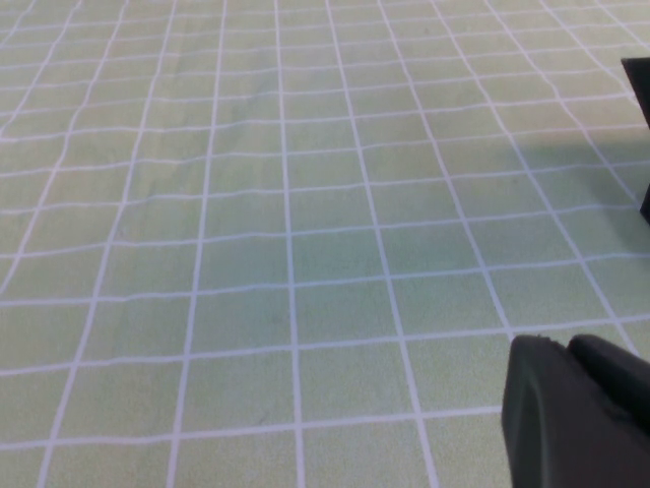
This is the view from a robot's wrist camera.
### Say which is more distant from the camera: the spot at pixel (614, 394) or the spot at pixel (334, 202).
the spot at pixel (334, 202)

### Work out how far the spot at pixel (425, 127) is from the camera's viewpoint. I need it in inches.
Somewhere near 16.3 inches.

### Which sits further from the lens, the spot at pixel (448, 324) or the spot at pixel (189, 48)?
The spot at pixel (189, 48).

### Estimate the distance from the camera to the spot at pixel (443, 266). I need it in inches.
I'd say 12.4 inches.

